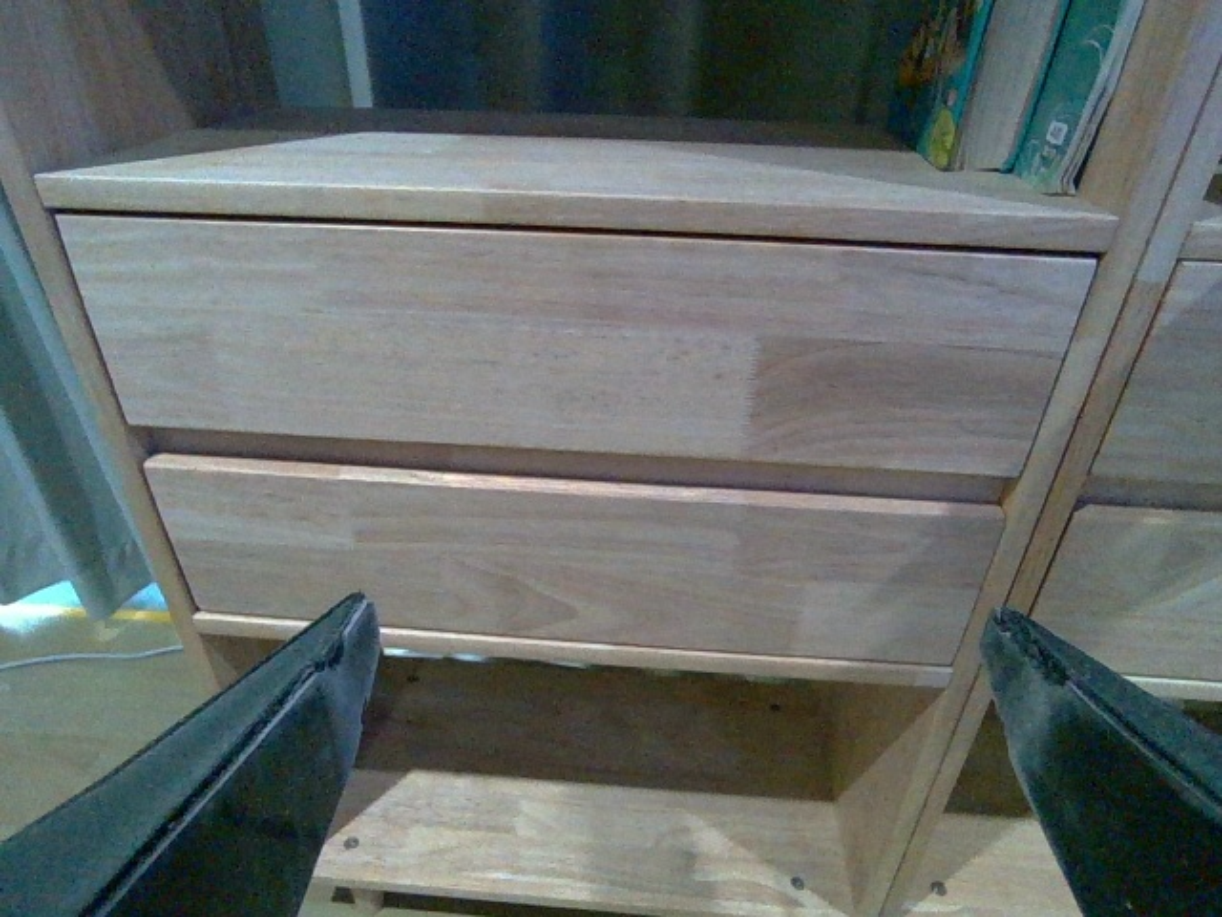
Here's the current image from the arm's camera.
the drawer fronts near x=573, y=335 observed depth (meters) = 0.421
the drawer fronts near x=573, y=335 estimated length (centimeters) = 55.1
